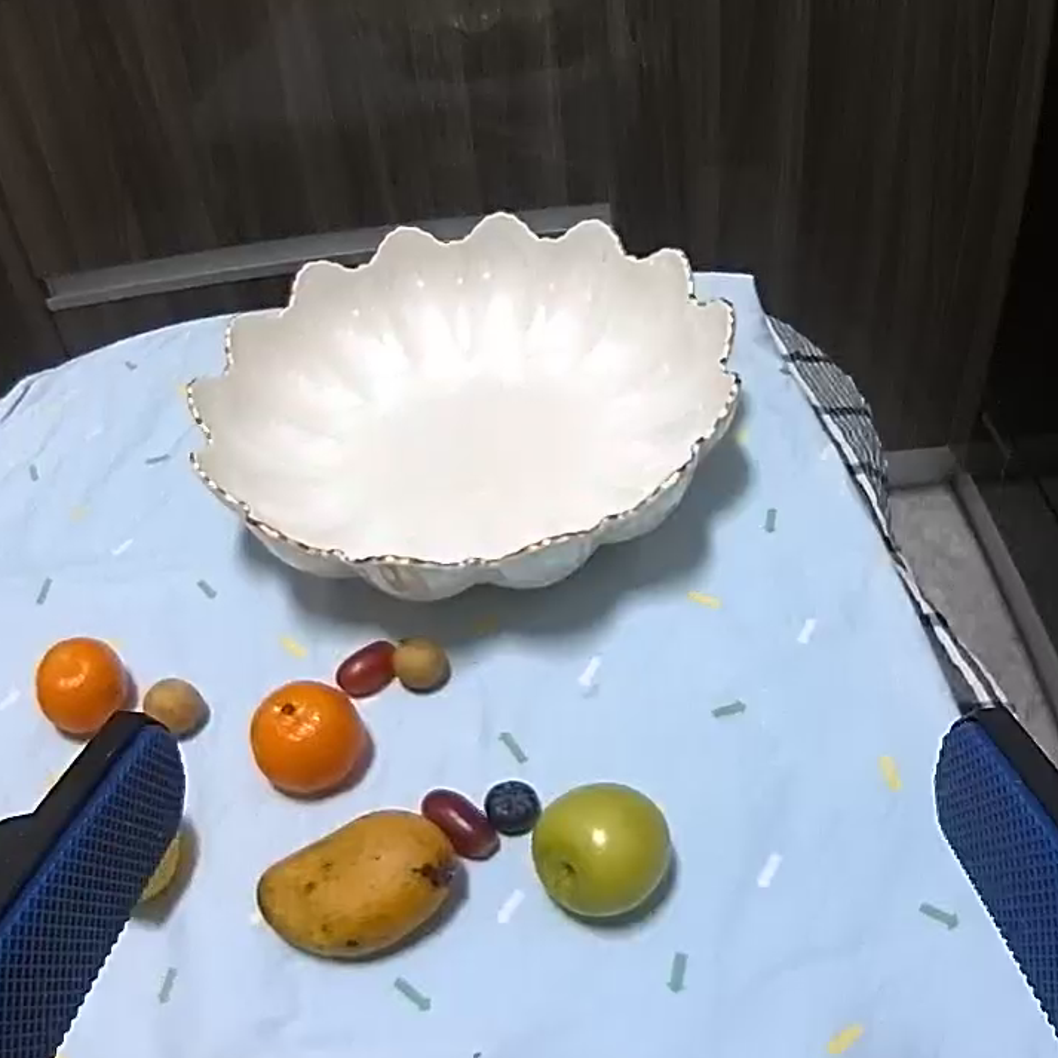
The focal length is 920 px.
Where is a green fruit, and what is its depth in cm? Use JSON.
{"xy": [598, 843], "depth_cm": 28.4}
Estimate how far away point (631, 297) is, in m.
0.52
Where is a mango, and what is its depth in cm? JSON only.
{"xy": [350, 897], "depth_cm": 28.2}
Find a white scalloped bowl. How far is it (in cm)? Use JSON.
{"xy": [483, 408], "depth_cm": 52.5}
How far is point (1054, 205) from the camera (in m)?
0.72
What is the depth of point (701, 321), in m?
0.47
